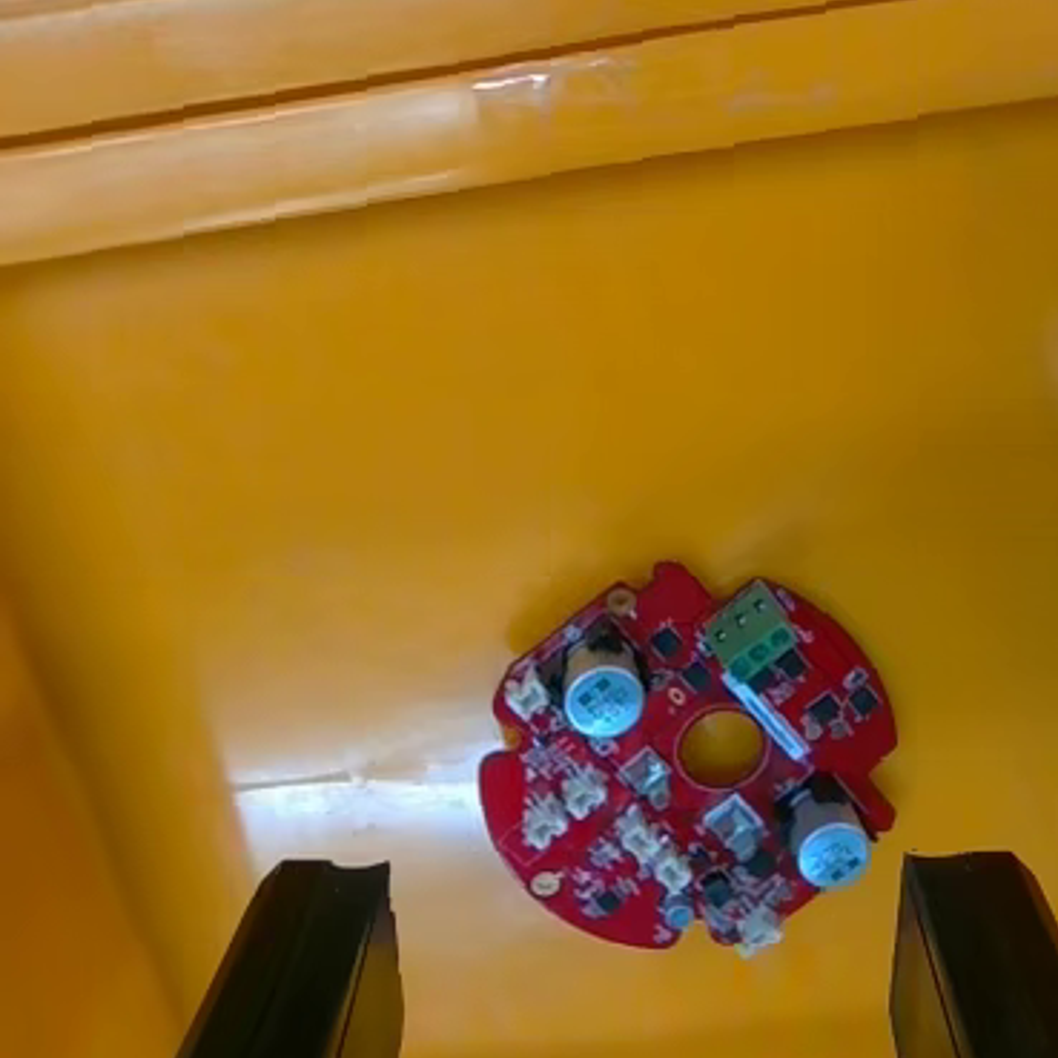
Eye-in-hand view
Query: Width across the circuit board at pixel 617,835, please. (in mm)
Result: About 89 mm.
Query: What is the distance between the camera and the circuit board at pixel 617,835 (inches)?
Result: About 9.6 in.
